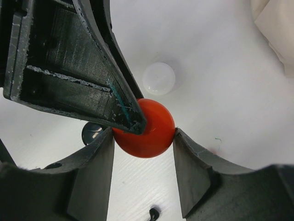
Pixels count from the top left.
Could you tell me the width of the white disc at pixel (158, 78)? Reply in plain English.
The span of the white disc at pixel (158, 78) from edge to edge is 4.8 centimeters.
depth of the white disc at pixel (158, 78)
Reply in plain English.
Looking through the camera, the white disc at pixel (158, 78) is about 26.2 centimeters away.
